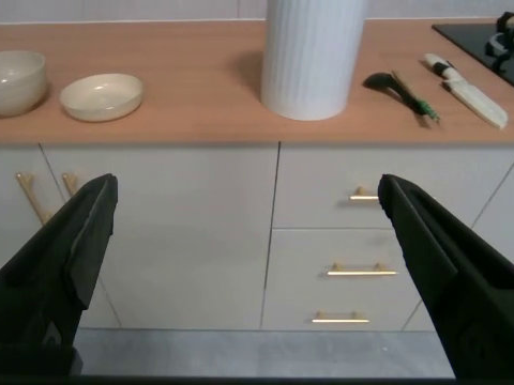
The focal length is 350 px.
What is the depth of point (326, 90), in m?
0.489
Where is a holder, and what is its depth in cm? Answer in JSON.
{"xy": [311, 56], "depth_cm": 45.8}
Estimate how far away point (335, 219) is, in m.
0.639
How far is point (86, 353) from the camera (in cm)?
101.8
